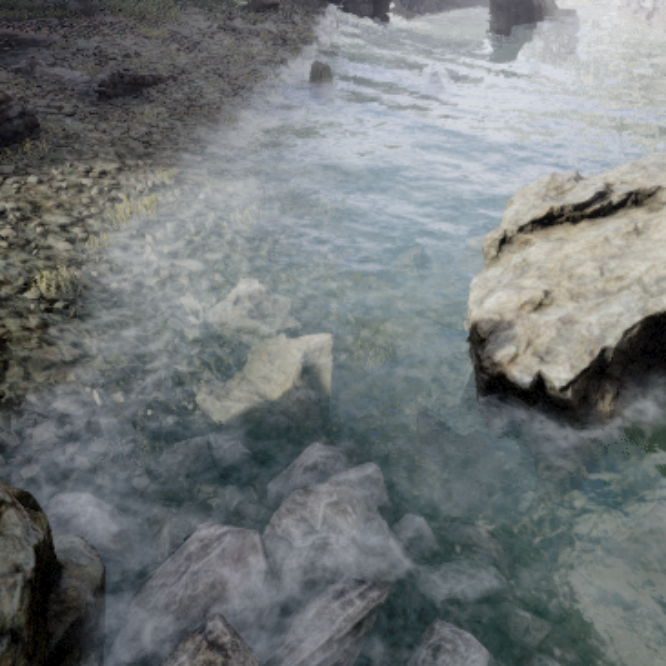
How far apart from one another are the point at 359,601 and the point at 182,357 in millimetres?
3467

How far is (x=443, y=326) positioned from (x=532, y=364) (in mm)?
3092

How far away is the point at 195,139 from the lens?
10774mm

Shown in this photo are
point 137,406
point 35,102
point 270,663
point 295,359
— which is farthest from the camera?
point 35,102

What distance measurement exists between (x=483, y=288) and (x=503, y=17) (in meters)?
29.1

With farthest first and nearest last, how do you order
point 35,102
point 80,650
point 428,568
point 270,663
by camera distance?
point 35,102 > point 428,568 > point 270,663 > point 80,650

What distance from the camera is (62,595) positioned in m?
3.37

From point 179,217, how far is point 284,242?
1527mm

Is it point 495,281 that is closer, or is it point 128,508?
point 128,508

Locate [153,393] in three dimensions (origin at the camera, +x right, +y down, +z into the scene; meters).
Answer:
(-1.77, 0.63, 5.75)

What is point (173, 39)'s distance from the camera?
53.4 feet

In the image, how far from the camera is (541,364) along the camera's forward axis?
4.74m

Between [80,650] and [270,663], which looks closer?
[80,650]

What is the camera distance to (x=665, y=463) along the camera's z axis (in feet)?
19.1

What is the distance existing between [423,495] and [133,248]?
4.79 m

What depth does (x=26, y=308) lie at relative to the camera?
5817 millimetres

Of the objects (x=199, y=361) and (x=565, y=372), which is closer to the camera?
(x=565, y=372)

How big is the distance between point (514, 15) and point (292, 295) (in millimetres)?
28324

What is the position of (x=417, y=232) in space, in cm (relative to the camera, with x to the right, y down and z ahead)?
(144, -166, 1002)

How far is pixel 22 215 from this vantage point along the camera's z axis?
24.3ft

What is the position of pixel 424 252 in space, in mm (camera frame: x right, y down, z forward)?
(1413, -1198, 9037)

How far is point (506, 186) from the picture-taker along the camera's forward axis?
41.2ft

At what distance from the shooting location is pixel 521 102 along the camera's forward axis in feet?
62.2
